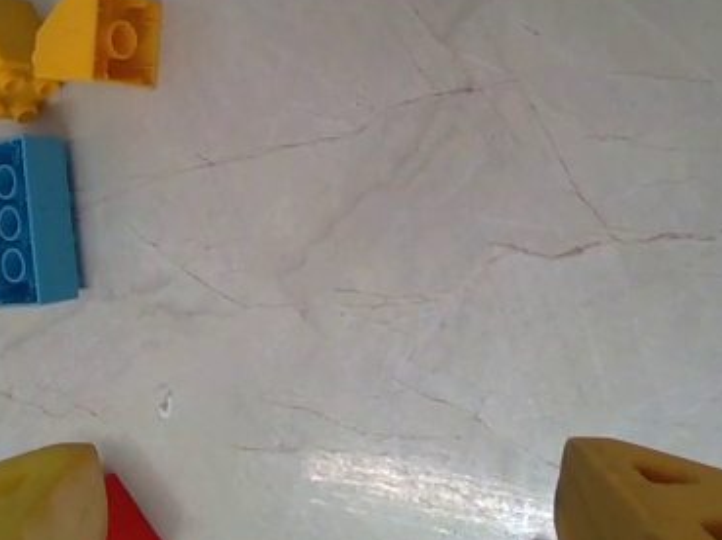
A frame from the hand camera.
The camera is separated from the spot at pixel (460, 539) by 23.8 centimetres.
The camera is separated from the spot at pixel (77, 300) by 30.2 centimetres.
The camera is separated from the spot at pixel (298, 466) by 26.2 centimetres.
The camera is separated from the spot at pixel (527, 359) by 22.1 centimetres.
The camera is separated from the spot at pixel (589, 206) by 20.8 centimetres.
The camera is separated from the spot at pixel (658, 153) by 19.9 centimetres.
